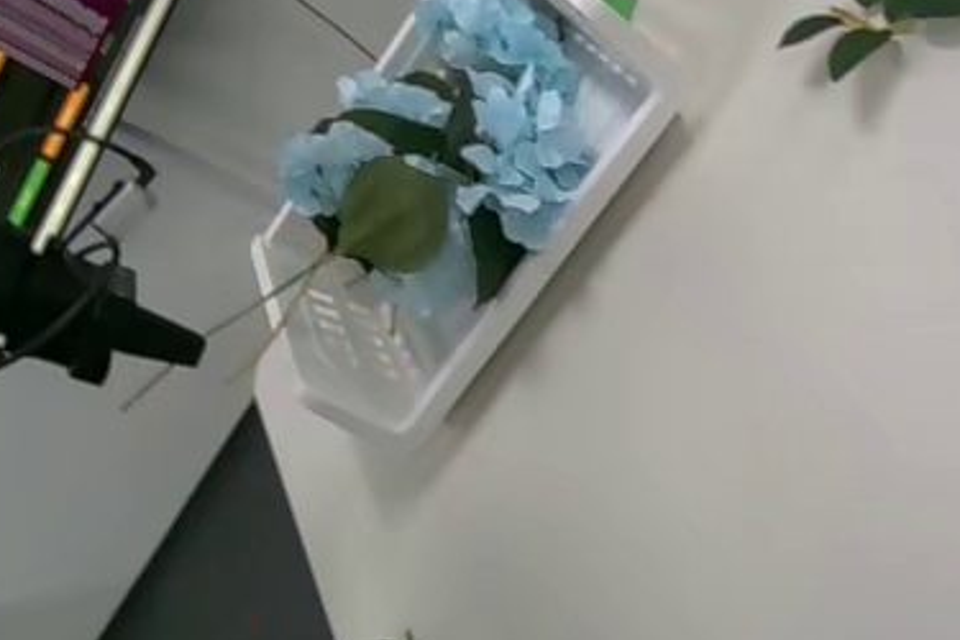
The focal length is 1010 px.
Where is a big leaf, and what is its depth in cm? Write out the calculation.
Position in the image: (398, 216)
Edges: (343, 202), (447, 228)
Size in pixels = √((447 - 343)² + (228 - 202)²) = 107 px
Actual size ≈ 7.7 cm
Distance = focal length · actual size / size in pixels = 1010 · 7.7 / 107 = 72.7 cm
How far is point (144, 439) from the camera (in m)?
2.786
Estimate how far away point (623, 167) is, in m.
0.715
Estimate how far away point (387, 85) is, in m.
0.792
